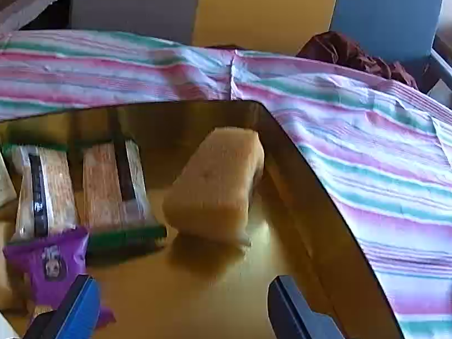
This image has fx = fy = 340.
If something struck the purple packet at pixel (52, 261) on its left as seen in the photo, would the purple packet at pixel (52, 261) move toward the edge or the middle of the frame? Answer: the middle
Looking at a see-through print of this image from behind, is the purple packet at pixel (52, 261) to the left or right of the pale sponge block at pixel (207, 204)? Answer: right
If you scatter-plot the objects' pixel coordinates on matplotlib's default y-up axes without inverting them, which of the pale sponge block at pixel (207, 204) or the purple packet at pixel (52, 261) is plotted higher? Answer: the purple packet
